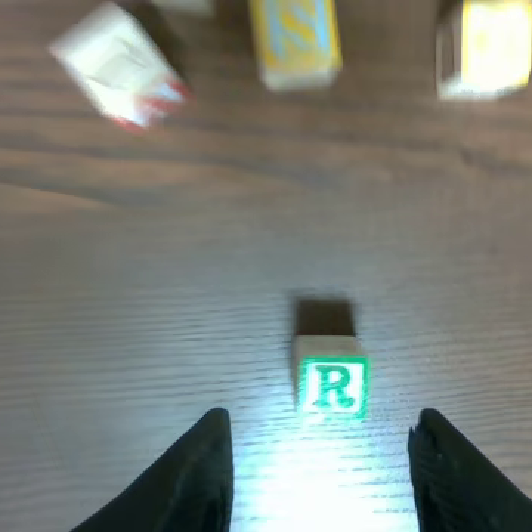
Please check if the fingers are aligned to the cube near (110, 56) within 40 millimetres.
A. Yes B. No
B

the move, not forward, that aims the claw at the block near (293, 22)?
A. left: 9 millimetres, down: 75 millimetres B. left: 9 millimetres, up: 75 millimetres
B

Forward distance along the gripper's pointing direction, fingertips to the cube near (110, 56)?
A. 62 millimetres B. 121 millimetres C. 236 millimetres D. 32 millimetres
B

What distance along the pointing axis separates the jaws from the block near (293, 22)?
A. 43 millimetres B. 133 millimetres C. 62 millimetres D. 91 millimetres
B

